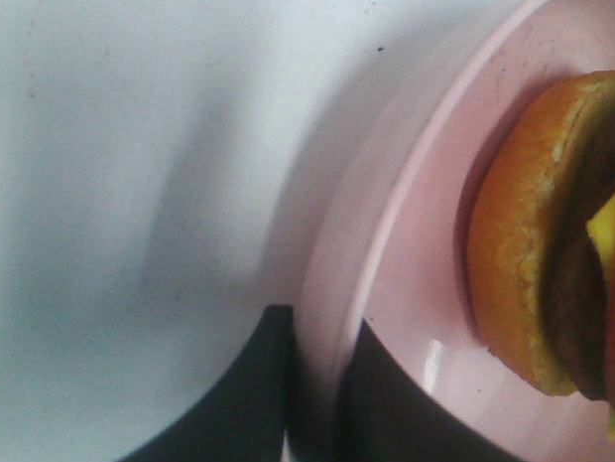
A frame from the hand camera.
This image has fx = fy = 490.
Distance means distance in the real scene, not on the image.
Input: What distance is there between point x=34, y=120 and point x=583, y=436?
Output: approx. 20.1 centimeters
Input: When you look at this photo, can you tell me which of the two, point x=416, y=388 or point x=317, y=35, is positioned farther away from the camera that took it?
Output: point x=317, y=35
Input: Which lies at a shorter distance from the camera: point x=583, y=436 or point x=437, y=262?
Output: point x=437, y=262
